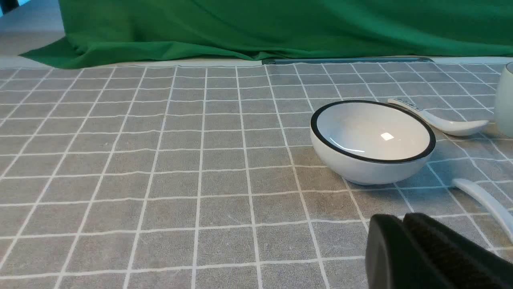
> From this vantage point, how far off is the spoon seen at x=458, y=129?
roughly 42.1 cm
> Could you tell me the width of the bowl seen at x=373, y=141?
roughly 10.9 cm
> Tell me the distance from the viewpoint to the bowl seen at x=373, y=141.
roughly 38.2 cm
